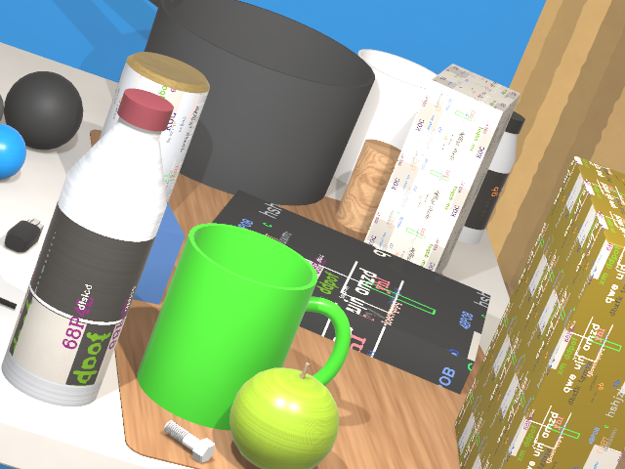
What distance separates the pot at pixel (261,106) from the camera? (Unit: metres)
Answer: 1.474
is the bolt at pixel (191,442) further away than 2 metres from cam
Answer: Nope.
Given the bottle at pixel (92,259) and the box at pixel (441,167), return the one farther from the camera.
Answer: box
